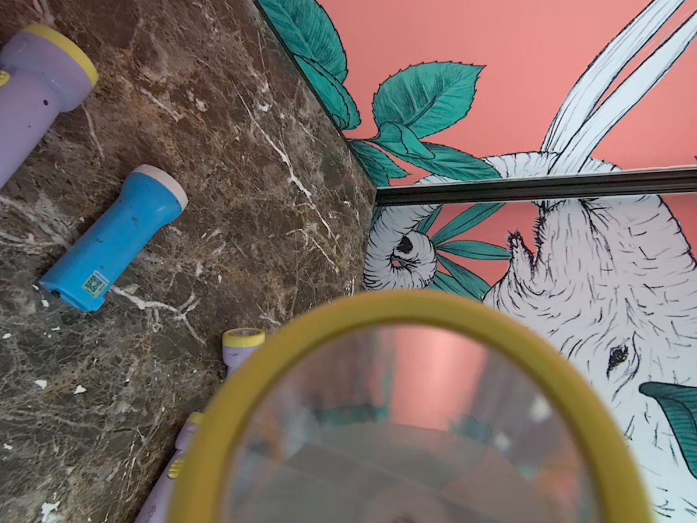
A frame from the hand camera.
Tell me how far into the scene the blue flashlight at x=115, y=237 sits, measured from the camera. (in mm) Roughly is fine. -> 333 mm
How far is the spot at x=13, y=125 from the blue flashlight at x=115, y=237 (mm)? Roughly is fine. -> 90 mm
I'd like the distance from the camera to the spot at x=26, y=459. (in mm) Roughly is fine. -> 312 mm
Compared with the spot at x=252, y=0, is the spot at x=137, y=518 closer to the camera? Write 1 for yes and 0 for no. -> 1
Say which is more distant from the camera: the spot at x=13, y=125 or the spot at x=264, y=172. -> the spot at x=264, y=172
